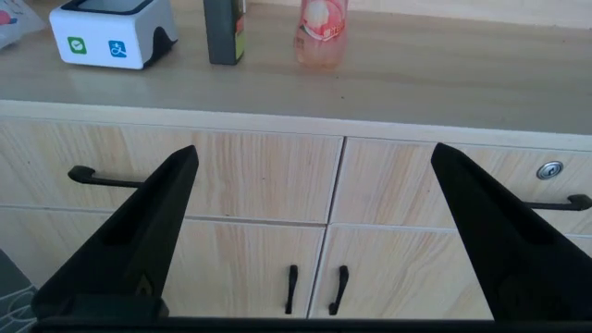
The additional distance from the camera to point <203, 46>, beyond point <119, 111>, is 14.2cm.
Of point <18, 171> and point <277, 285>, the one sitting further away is point <277, 285>.
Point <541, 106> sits 36.4cm from the camera.
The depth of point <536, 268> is 7.0cm.
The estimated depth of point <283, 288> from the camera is 52.0cm.
